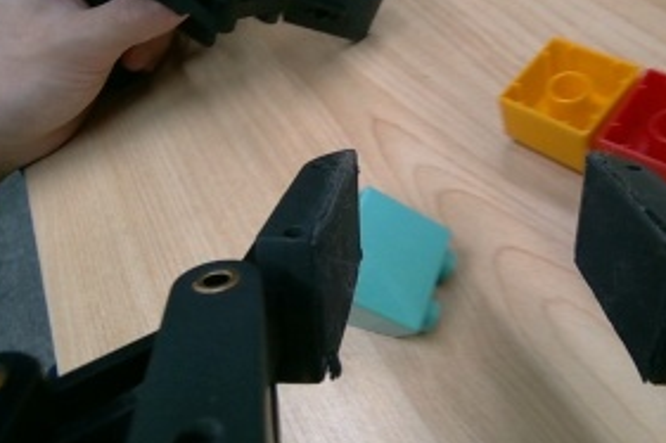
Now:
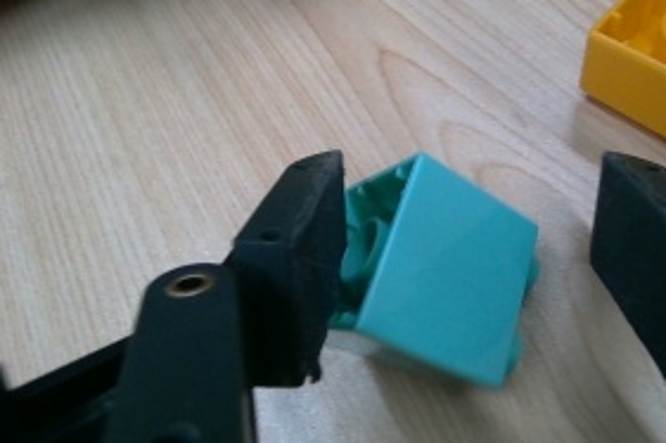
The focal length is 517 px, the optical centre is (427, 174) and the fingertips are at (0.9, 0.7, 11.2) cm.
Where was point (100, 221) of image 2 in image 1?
[188, 249]
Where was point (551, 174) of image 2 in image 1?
[488, 194]
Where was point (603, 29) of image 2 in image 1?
[507, 95]
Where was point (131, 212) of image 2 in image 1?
[208, 242]
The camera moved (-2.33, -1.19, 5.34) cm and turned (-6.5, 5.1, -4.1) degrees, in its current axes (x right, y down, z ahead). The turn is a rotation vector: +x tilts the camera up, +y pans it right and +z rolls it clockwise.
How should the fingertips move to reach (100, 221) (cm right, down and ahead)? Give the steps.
Match in image 1: (188, 249)
Lens distortion: small
Corrected for the turn = (188, 249) rotated by (6.5, -5.1, 4.1) degrees = (129, 172)
Disparity in y = 172 − 221 = -49 px
Pixels from centre = 172 − 174 = -2 px
Depth = (focal length × move down − pixels from centre × move ahead) ÷ disparity = (517 × (-1.19) − (-2) × 5.34) ÷ (-49) = (-615.23 − (-10.68)) ÷ (-49) = -604.55 ÷ (-49) = 12.3 cm
Right of the camera = (x − centre x) × depth ÷ focal length = (100 − 427) × 12.3 ÷ 517 = -7.8 cm
Down from the camera = (y − centre y) × depth ÷ focal length = (221 − 174) × 12.3 ÷ 517 = 1.1 cm
From the fingertips = (right, down, depth) − fingertips = (-7.8, 1.1, 12.3) − (0.9, 0.7, 11.2) = (-8.7, 0.4, 1.1) cm
Between the fingers? no
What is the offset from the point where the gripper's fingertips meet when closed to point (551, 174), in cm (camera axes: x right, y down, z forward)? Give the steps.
Match in image 1: (488, 194)
Lens distortion: small
Corrected for the turn = (488, 194) rotated by (6.5, -5.1, 4.1) degrees = (442, 138)
Disparity in x = 442 − 551 = -109 px
Pixels from centre = 442 − 427 = 15 px
Depth = (focal length × move right − pixels from centre × move ahead) ÷ disparity = (517 × (-2.33) − 15 × 5.34) ÷ (-109) = (-1204.61 − 80.1) ÷ (-109) = -1284.71 ÷ (-109) = 11.8 cm
Right of the camera = (x − centre x) × depth ÷ focal length = (551 − 427) × 11.8 ÷ 517 = 2.8 cm
Down from the camera = (y − centre y) × depth ÷ focal length = (174 − 174) × 11.8 ÷ 517 = 0.0 cm
From the fingertips = (right, down, depth) − fingertips = (2.8, 0.0, 11.8) − (0.9, 0.7, 11.2) = (1.9, -0.7, 0.6) cm
Between the fingers? maybe
